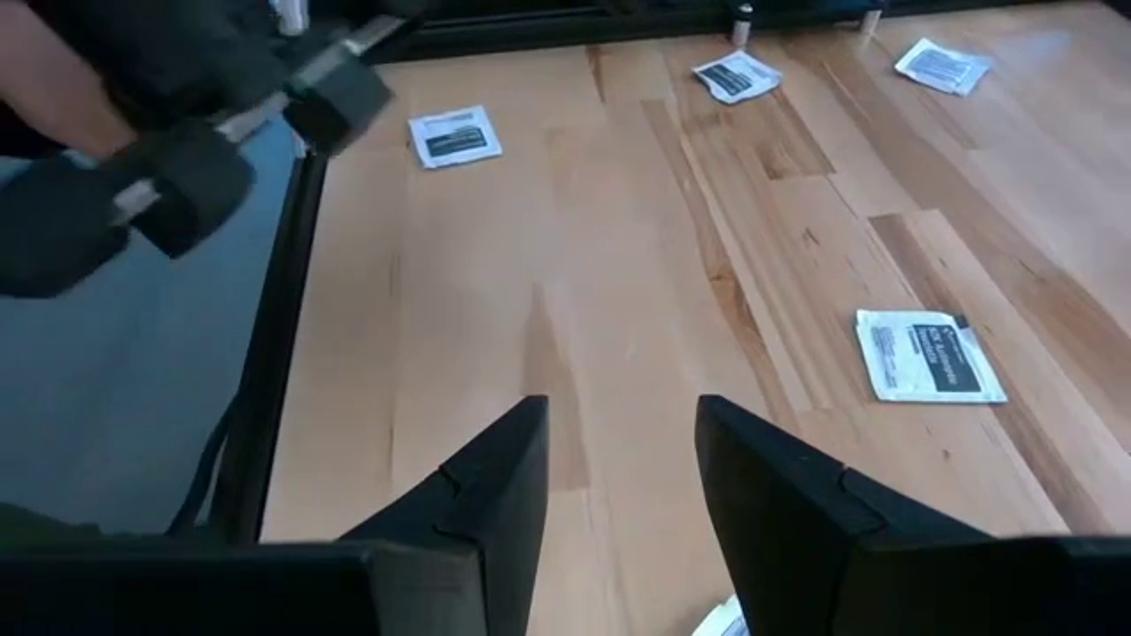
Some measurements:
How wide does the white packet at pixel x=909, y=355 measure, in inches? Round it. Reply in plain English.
Around 2in, I'd say.

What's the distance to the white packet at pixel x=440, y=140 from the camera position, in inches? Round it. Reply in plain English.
15in.

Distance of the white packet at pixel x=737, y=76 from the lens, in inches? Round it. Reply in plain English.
Its depth is about 16in.

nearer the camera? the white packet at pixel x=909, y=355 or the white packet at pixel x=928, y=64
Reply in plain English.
That's the white packet at pixel x=909, y=355.

